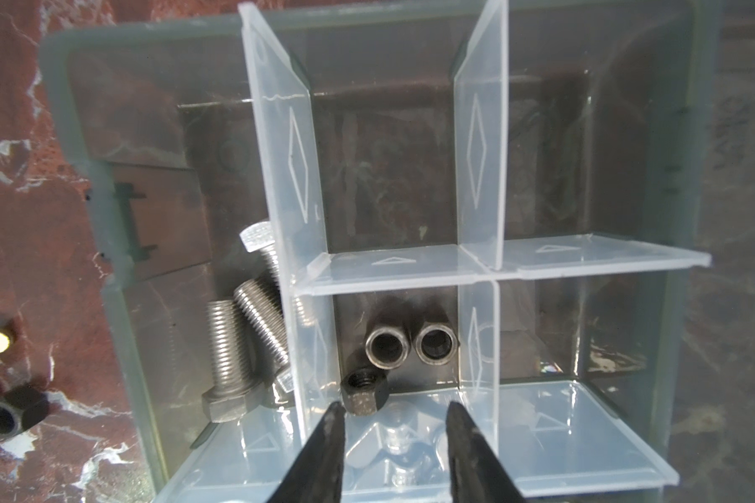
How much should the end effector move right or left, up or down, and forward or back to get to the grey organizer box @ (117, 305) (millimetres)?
left by 96, up by 30, forward by 15
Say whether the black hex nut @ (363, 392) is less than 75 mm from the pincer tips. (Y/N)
Y
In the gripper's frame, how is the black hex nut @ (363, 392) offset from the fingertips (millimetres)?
left by 15, down by 25, forward by 28
